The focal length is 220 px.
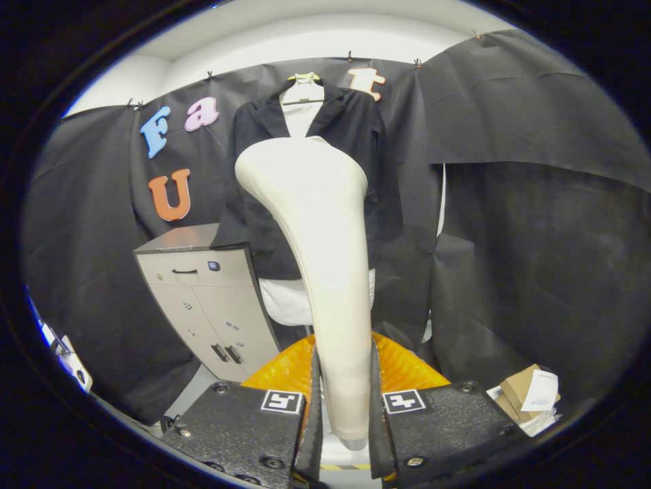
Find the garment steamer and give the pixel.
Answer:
[322,231]

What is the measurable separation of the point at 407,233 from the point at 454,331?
65.8cm

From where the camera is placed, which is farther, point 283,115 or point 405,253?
point 405,253

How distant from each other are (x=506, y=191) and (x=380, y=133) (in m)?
0.497

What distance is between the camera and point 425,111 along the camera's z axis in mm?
801

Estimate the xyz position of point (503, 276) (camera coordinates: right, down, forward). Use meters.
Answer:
(0.664, 0.139, 0.610)

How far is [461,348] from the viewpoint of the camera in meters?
0.816

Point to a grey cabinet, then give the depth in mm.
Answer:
[210, 305], 682 mm

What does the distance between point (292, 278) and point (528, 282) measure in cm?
77.2

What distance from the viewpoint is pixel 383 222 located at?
62.2 cm

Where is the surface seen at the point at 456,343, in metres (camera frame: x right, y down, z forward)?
(0.658, 0.590, 0.858)

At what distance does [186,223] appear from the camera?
1038mm

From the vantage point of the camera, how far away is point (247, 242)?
0.587m

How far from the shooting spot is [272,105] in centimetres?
48.5

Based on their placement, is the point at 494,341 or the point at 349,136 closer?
the point at 349,136

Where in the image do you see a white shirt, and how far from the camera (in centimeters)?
[302,112], 50.2 centimeters

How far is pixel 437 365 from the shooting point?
3.208 ft

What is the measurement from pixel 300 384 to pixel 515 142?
0.745 m

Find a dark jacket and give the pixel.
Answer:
[356, 156]

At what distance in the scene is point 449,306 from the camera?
0.953 metres

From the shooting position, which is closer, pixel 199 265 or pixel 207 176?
pixel 199 265
